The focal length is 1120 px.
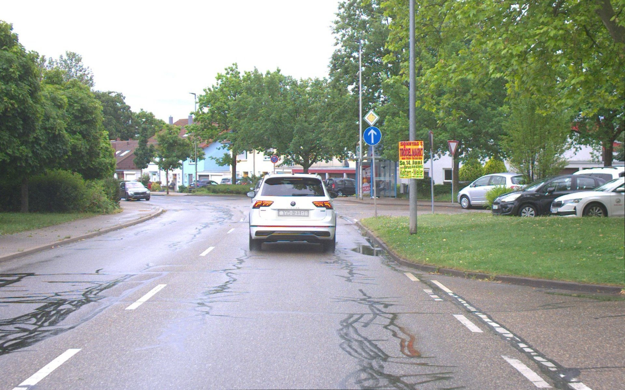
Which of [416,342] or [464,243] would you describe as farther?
[464,243]

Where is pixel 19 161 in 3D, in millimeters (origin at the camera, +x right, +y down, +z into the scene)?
(-8685, -894, 33336)

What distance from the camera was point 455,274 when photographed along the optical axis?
18.0m

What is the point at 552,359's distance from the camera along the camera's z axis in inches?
389

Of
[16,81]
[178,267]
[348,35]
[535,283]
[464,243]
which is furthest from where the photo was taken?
[348,35]

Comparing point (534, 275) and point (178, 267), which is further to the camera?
point (178, 267)

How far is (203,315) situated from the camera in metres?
12.9

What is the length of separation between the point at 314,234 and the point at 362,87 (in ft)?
160

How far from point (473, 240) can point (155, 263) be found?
6628mm

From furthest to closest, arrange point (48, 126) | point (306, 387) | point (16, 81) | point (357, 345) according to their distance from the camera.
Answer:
point (48, 126) > point (16, 81) > point (357, 345) > point (306, 387)

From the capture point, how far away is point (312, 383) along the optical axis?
864cm

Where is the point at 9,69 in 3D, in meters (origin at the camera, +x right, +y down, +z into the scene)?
(-7.18, -2.89, 26.61)

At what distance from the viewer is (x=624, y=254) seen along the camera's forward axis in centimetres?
1759

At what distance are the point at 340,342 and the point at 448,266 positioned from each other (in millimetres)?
8322

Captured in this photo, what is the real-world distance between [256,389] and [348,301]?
20.1 ft

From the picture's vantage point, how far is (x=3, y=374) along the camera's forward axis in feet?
29.7

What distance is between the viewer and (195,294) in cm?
1490

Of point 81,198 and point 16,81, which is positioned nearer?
point 16,81

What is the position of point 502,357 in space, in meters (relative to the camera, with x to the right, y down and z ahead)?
(1.71, 1.48, 9.92)

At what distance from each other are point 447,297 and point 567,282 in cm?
222

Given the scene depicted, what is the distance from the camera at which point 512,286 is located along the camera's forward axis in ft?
54.6

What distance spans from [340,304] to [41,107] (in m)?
15.8

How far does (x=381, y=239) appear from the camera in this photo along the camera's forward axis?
27666mm
